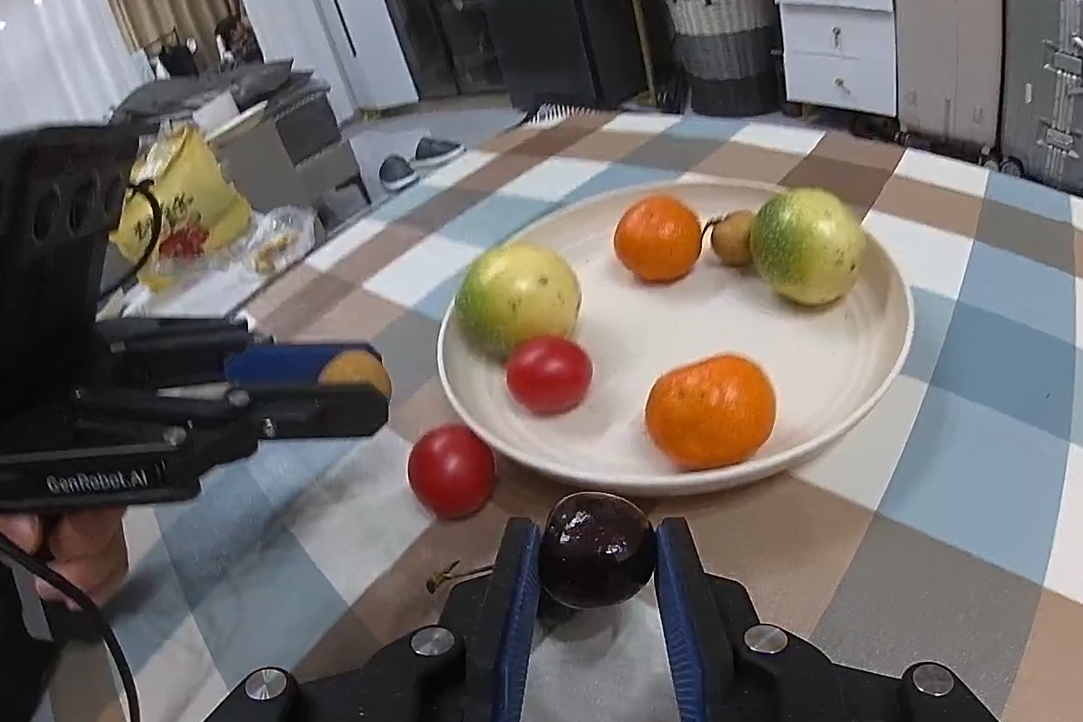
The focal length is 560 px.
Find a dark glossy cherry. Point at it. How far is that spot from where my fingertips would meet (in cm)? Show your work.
Where the fingertips would meet: at (599, 553), depth ≈ 12.9 cm
Dark glossy cherry: at (596, 549), depth ≈ 12.7 cm
Ahead = object depth − fingertip depth = 12.7 − 12.9 = -0.2 cm
Right of the fingertips ≈ -0.1 cm
Down from the fingertips ≈ -0.1 cm
Distance = √(ahead² + right² + down²) = √((-0.2)² + (-0.1)² + (-0.1)²) = 0.2 cm
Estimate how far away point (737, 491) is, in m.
0.204
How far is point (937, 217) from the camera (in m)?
0.303
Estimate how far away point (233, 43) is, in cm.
313.8
